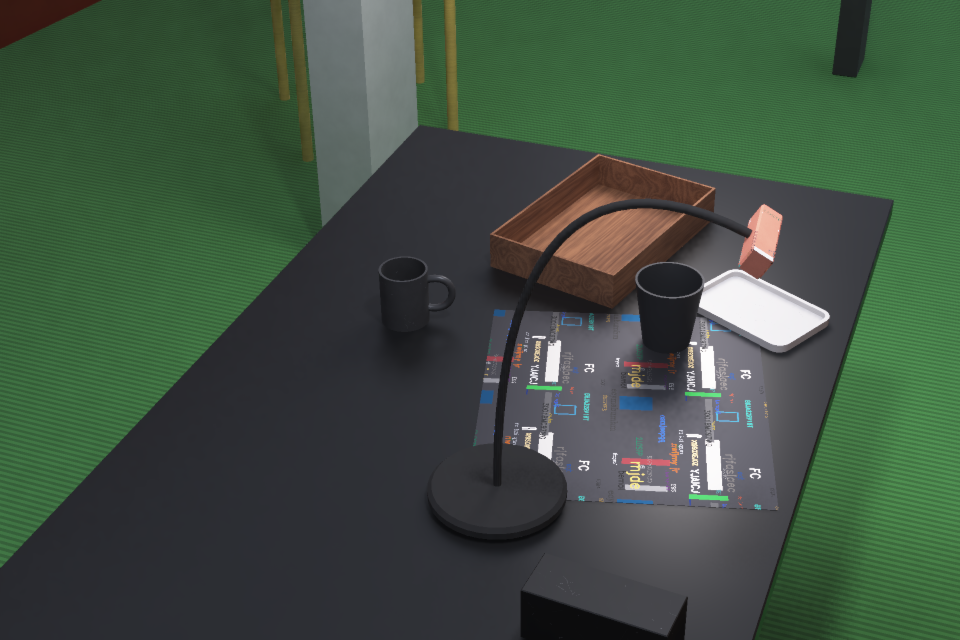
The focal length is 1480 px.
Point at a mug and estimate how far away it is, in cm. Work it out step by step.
Pixel: (409, 293)
Endpoints: (415, 258), (420, 328)
Size in pixels = √((420 − 415)² + (328 − 258)²) = 70 px
Real size ≈ 9.5 cm
Distance = focal length × real size / size in pixels = 1480 × 9.5 / 70 = 200.9 cm
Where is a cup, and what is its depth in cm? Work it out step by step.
Pixel: (668, 305)
Endpoints: (670, 262), (670, 353)
Size in pixels = 353 − 262 = 91 px
Real size ≈ 12.0 cm
Distance = focal length × real size / size in pixels = 1480 × 12.0 / 91 = 195.2 cm
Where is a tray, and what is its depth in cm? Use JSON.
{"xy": [760, 311], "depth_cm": 200.7}
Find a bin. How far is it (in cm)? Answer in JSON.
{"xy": [605, 240], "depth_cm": 217.2}
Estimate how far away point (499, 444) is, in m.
1.65
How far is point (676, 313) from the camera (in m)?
1.89
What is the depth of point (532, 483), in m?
1.69
